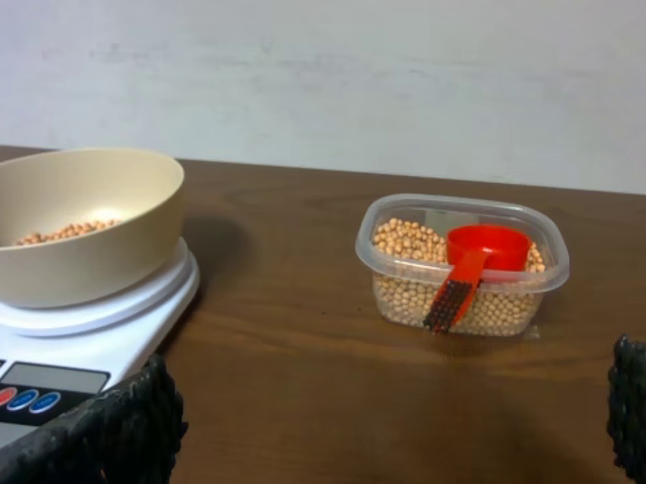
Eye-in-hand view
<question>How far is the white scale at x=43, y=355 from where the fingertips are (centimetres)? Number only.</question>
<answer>29.5</answer>
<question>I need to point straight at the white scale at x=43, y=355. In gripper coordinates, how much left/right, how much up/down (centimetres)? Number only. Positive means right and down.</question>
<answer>-22.4, 11.6</answer>
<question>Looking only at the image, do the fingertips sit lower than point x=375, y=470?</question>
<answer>no</answer>
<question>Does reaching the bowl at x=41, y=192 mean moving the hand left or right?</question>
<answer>left</answer>
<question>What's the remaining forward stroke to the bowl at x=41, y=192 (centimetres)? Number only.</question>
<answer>27.3</answer>
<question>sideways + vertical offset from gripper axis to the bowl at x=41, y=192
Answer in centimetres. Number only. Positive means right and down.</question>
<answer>-28.9, 4.4</answer>
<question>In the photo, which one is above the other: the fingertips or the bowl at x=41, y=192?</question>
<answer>the bowl at x=41, y=192</answer>
